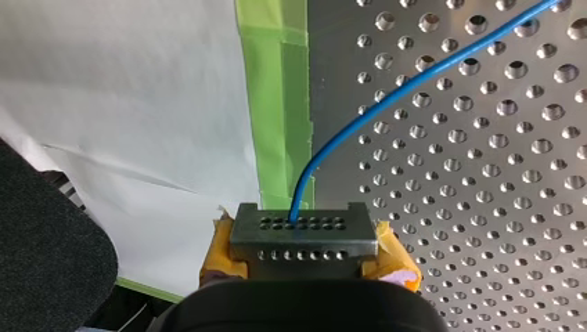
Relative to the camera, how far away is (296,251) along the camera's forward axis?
4.83 inches

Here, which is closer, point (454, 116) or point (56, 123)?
point (454, 116)

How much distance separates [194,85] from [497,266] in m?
0.237

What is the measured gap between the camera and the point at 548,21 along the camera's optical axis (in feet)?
0.574

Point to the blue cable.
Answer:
[363, 119]

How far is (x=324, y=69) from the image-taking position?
0.229 meters

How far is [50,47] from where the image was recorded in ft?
1.057

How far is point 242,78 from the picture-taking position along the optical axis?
0.256m

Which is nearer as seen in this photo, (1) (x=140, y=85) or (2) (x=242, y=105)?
(2) (x=242, y=105)

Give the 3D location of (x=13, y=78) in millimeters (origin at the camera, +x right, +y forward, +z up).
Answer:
(-250, 369, 88)

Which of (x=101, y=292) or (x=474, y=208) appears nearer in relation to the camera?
(x=474, y=208)

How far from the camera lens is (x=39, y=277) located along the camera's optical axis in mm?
467

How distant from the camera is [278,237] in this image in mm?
125

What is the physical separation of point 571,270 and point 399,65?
0.170m

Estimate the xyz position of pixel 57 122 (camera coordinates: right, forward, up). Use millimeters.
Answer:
(-224, 395, 52)

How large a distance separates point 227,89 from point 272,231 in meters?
0.163

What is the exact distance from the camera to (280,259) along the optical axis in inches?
4.88

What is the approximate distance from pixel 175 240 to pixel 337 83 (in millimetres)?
277
